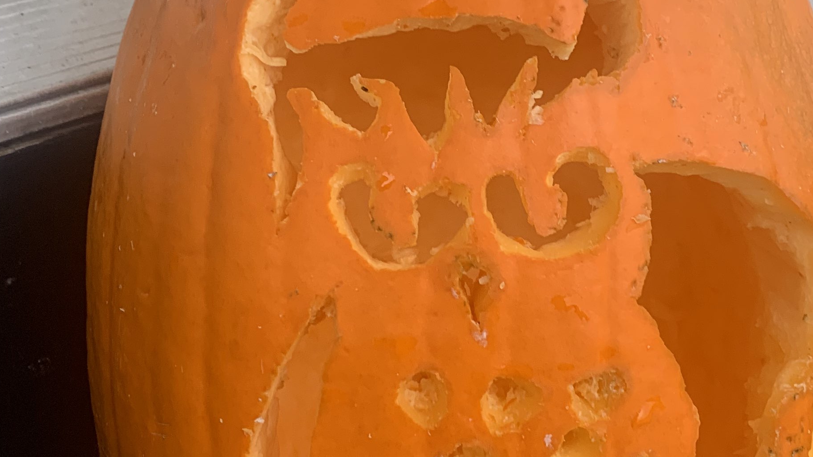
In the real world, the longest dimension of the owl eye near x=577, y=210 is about 0.038 metres.
